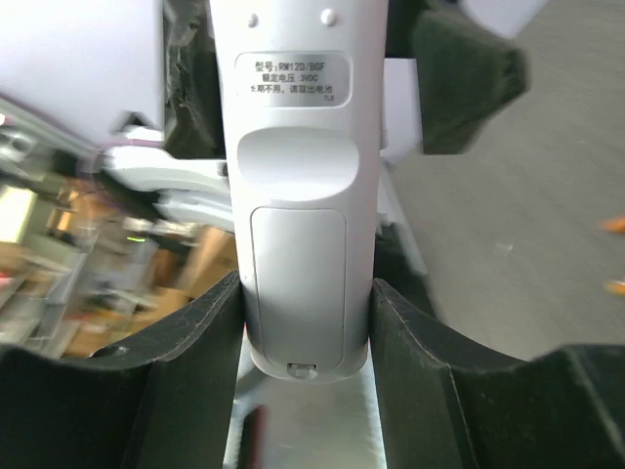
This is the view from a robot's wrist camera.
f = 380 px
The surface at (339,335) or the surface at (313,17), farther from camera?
the surface at (339,335)

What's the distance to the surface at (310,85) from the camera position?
approx. 3.7in

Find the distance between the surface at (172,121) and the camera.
approx. 5.0in

